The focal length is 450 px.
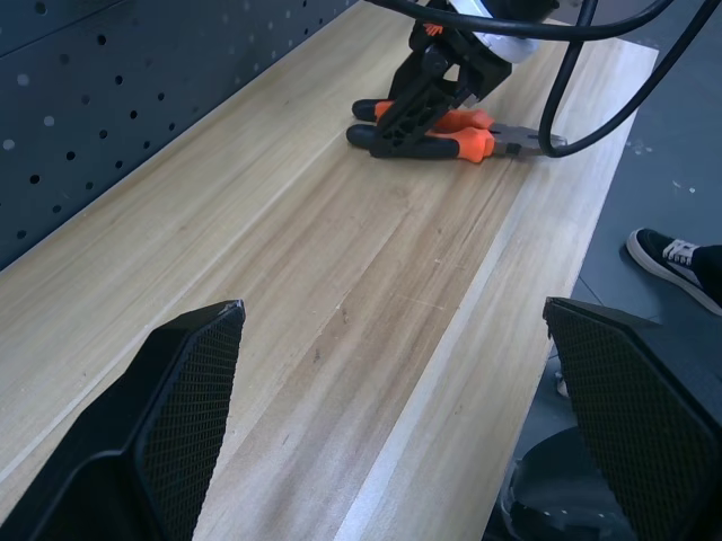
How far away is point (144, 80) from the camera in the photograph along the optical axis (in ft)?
0.940

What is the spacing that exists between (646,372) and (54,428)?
0.245 m

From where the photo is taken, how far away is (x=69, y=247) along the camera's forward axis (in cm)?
27.0

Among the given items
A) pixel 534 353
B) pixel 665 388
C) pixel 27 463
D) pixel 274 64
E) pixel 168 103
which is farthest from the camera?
pixel 274 64

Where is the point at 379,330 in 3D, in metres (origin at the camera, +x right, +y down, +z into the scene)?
(0.011, 0.033, 0.255)

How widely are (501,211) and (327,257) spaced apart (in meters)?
0.127

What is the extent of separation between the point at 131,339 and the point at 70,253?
0.077m

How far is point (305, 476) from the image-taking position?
0.208m

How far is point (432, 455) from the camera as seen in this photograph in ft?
0.711

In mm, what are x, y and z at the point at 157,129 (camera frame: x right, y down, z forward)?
(-145, -103, 316)

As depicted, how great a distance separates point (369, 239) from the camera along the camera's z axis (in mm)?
290

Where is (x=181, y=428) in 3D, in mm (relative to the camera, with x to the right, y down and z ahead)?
(-27, 24, 68)

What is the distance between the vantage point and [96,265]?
26.4 centimetres

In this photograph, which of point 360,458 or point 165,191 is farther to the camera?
point 165,191

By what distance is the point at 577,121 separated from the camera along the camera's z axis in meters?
0.363

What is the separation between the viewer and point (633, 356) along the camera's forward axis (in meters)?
0.071

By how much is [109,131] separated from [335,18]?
0.282m

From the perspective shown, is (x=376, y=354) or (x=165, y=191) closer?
(x=376, y=354)

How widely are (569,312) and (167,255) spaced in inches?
9.47

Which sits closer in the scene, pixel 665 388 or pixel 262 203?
pixel 665 388

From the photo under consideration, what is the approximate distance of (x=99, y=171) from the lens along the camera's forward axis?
0.954 ft

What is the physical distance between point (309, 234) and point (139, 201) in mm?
117

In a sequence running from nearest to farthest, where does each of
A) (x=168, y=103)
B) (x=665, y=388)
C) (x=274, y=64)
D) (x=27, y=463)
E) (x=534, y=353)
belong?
(x=665, y=388) → (x=27, y=463) → (x=534, y=353) → (x=168, y=103) → (x=274, y=64)
